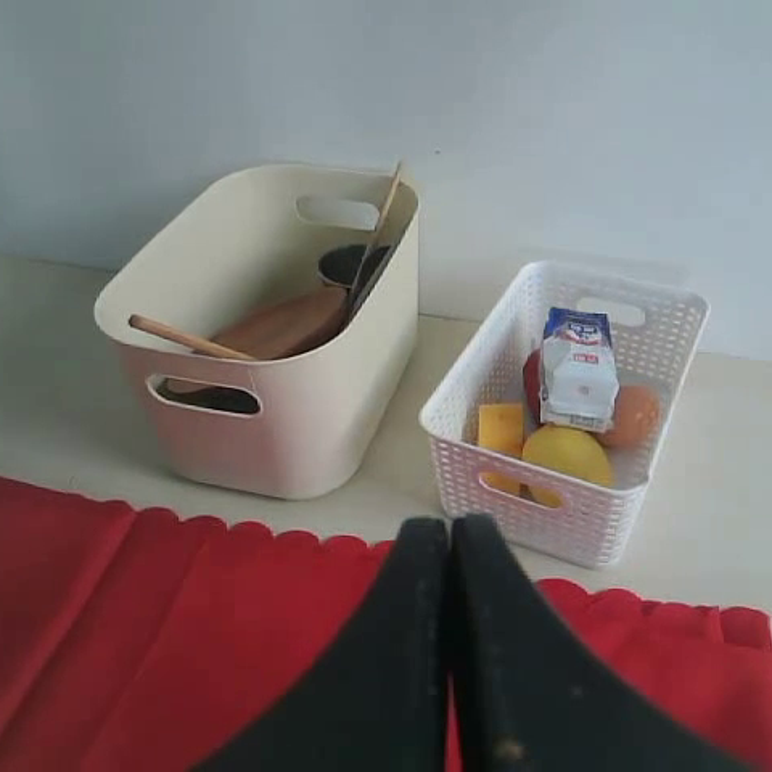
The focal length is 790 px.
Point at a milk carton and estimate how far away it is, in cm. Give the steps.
Position in the image: (578, 365)
Edge pixels: (542, 369), (615, 369)
Span in the image = 615 − 542 = 73 px
Physical span ≈ 4.8 cm
Depth = focal length × physical span ÷ span in the image = 790 × 4.8 ÷ 73 = 51.9 cm
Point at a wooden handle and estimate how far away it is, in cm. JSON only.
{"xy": [139, 322], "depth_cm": 41.0}
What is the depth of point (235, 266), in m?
0.68
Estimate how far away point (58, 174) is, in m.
0.76
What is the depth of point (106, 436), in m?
0.64
